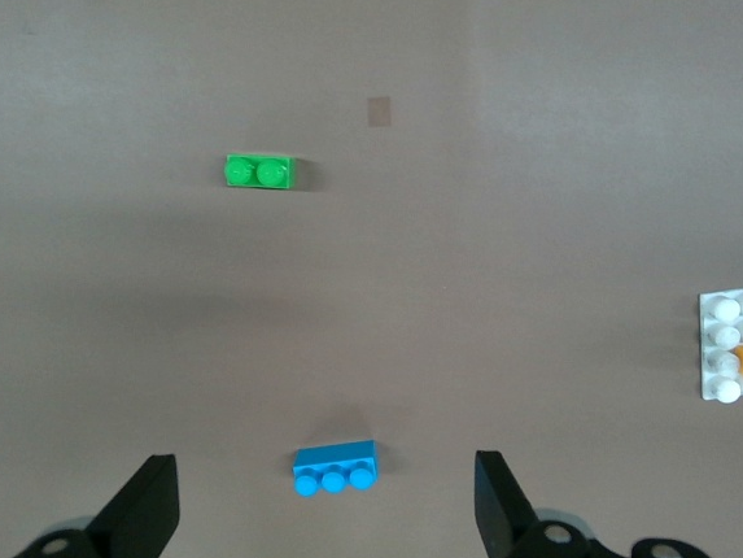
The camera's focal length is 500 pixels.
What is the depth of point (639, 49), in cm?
49.6
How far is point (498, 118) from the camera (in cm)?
51.7
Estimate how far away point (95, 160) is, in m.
0.54
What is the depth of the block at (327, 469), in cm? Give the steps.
Real size: about 9.7 cm
Opposite edges: (294, 473), (378, 463)
Size in pixels = sqrt((378 - 294)^2 + (473 - 463)^2) = 85 px
Distance = focal length * real size / size in pixels = 500 * 9.7 / 85 = 57.1 cm
